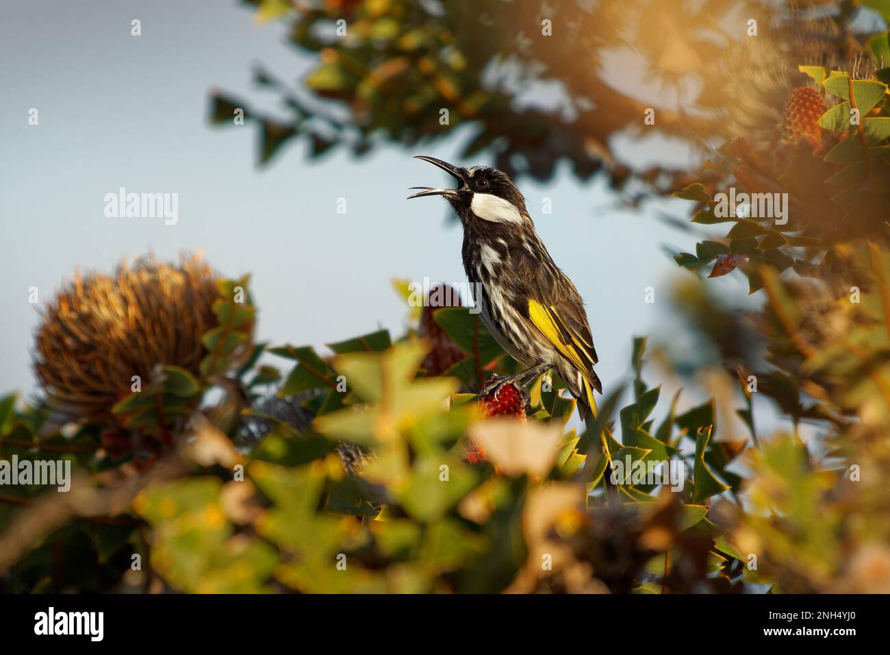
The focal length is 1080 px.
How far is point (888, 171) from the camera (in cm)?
35.1
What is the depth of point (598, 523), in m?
0.294
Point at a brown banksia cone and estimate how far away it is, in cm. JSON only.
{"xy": [123, 331], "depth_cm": 43.7}
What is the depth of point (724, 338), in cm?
63.7
